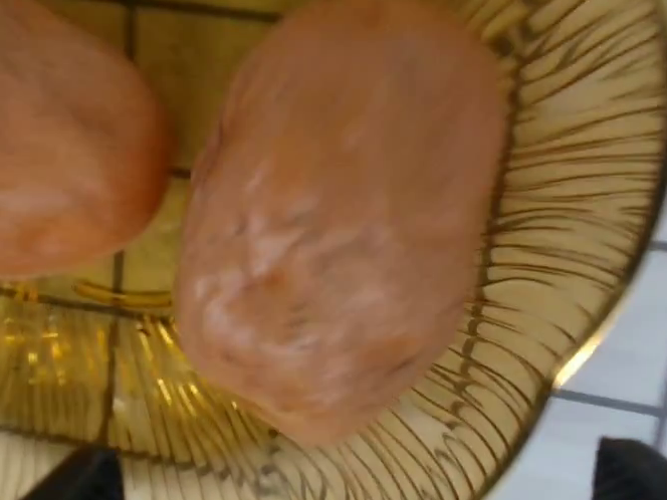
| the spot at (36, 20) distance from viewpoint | 19.2 cm |
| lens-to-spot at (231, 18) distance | 21.6 cm |
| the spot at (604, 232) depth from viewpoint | 19.0 cm |
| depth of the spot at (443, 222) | 17.2 cm |
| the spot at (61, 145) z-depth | 18.4 cm |
